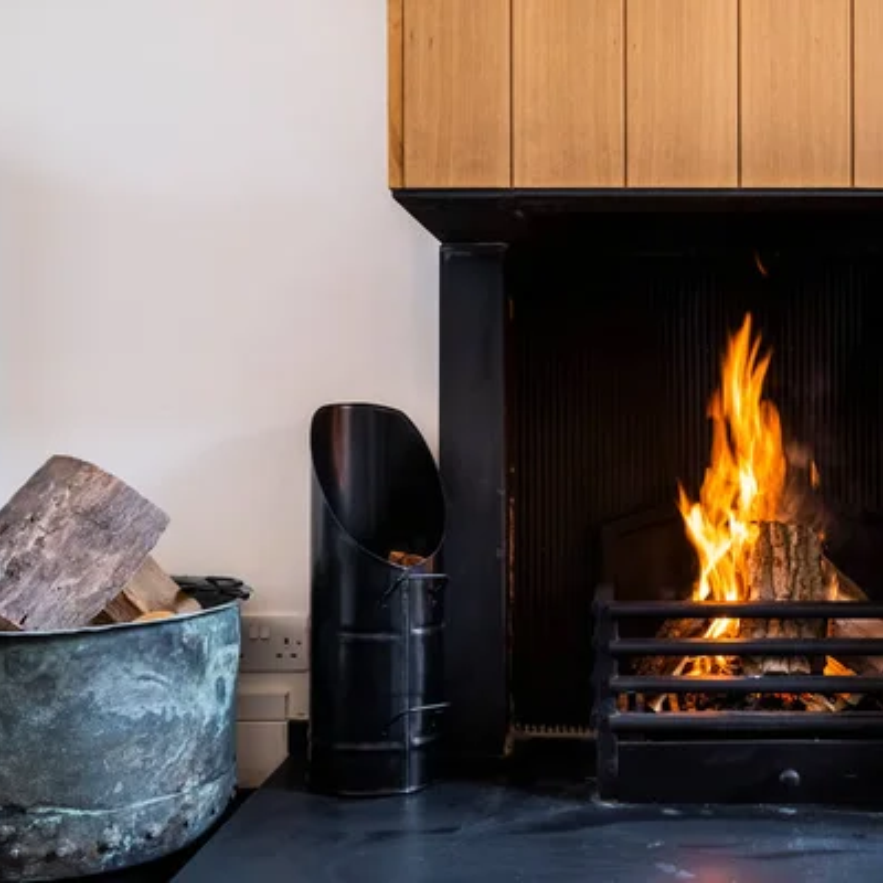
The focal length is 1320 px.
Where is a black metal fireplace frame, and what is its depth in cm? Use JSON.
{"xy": [645, 230], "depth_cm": 175.7}
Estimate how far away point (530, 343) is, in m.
1.94
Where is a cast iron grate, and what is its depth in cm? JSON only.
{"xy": [784, 738], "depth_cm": 168.3}
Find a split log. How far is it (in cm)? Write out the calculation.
Position in the image: (784, 581)
Endpoints: (780, 672), (789, 524)
Size in pixels = √((789 − 780)² + (672 − 524)²) = 148 px
Physical size ≈ 20.3 cm
Distance = focal length × physical size ÷ size in pixels = 1320 × 20.3 ÷ 148 = 181.1 cm
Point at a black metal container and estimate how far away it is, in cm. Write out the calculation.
Position in the image: (376, 603)
Endpoints: (371, 405), (376, 793)
Size in pixels = √((376 − 371)² + (793 − 405)²) = 388 px
Physical size ≈ 49.4 cm
Distance = focal length × physical size ÷ size in pixels = 1320 × 49.4 ÷ 388 = 168.1 cm
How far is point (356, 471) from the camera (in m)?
1.84
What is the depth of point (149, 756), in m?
1.56
